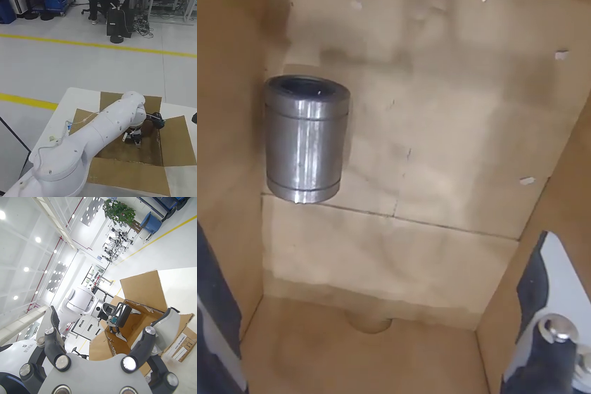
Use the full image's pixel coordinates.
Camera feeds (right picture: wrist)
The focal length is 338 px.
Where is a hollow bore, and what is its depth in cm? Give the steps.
Location: (307, 145)
Endpoints: (265, 139), (348, 139)
Apparent span = 348 - 265 = 83 px
Real span: about 5.1 cm
Distance from the camera = focal length * real span / apparent span = 338 * 5.1 / 83 = 20.8 cm
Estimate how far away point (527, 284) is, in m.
0.108
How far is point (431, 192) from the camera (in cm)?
26.7
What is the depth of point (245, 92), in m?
0.196
